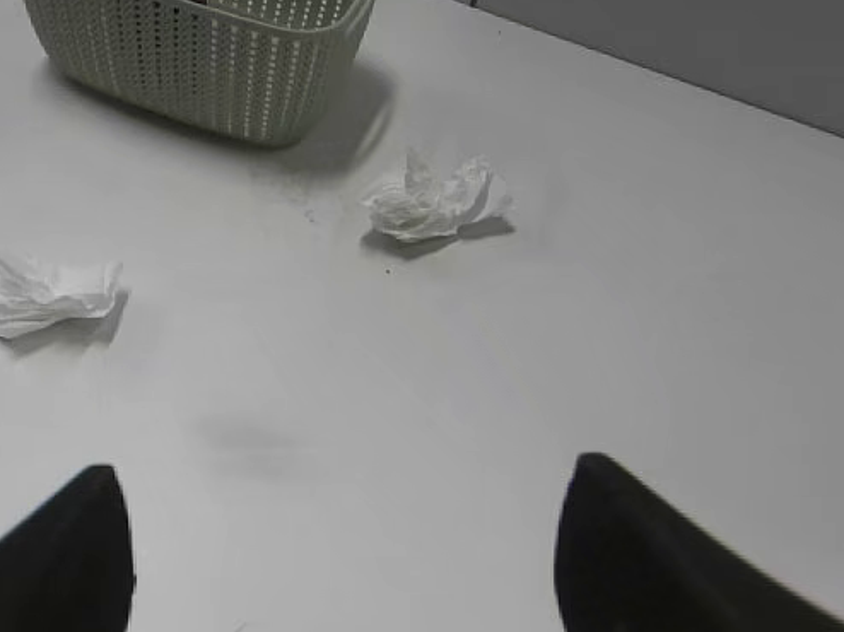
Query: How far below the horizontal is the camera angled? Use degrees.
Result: 48
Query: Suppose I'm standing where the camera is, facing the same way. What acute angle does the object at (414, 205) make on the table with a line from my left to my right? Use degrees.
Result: 33
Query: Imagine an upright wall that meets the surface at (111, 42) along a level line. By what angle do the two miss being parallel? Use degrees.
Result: 8
